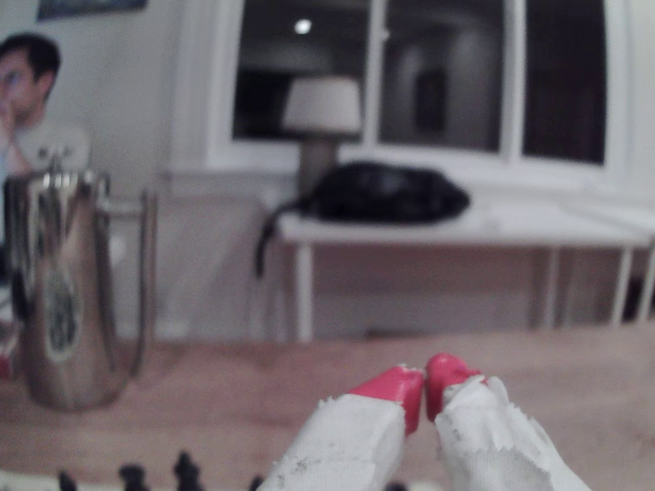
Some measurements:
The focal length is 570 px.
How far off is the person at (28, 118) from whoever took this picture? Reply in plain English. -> Roughly 1.30 metres.
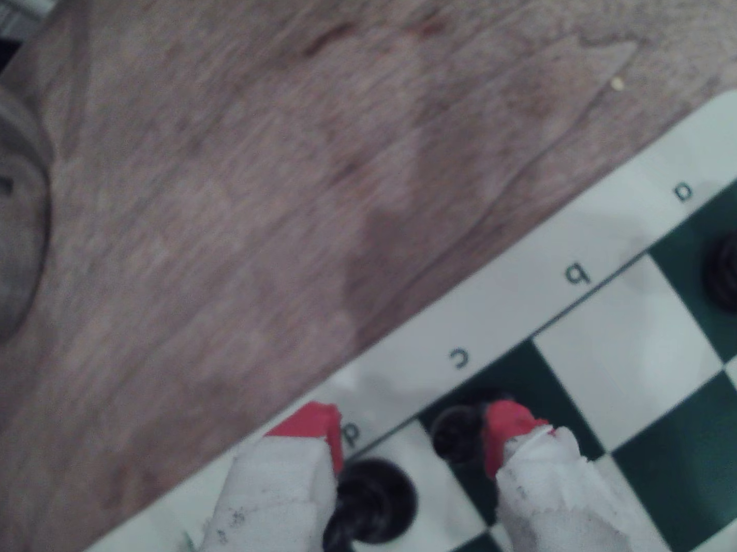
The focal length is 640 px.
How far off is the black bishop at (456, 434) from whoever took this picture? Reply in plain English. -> Roughly 0.15 metres.
